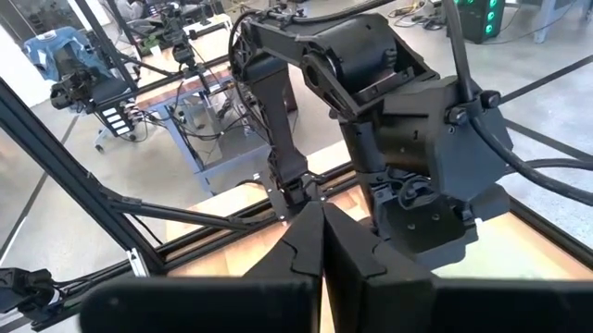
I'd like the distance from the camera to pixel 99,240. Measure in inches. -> Approximately 82.7 in.
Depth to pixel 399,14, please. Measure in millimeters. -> 4204 mm from the camera.
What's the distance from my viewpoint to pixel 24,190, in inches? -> Around 115.1 in.
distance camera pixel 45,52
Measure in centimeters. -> That's 203.7 cm.
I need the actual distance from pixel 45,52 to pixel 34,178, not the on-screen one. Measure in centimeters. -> Just about 170.3 cm.
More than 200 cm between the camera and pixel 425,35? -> Yes.
